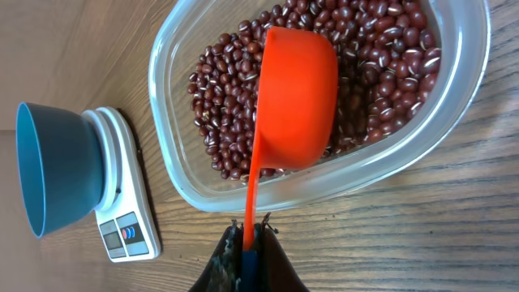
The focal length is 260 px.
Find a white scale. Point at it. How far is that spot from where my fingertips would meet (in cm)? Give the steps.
Where the fingertips would meet: at (256, 241), depth: about 9.5 cm
White scale: at (123, 213), depth: about 34.2 cm
Forward = object depth - fingertip depth = 34.2 - 9.5 = 24.7 cm
Right of the fingertips: about -17.4 cm
Down from the fingertips: about 5.5 cm
Distance = sqrt(forward^2 + right^2 + down^2) = sqrt(24.7^2 + (-17.4)^2 + 5.5^2) = 30.7 cm
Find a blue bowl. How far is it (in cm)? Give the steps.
Pixel: (58, 149)
Edge pixels: (54, 107), (67, 224)
Span in the image = sqrt((67 - 54)^2 + (224 - 107)^2) = 118 px
True span: about 13.9 cm
Depth = focal length * true span / span in the image = 260 * 13.9 / 118 = 30.6 cm
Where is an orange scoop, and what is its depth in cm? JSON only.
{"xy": [298, 78], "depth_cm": 9.8}
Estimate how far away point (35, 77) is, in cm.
62.8
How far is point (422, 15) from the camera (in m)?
0.103
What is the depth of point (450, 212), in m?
0.130
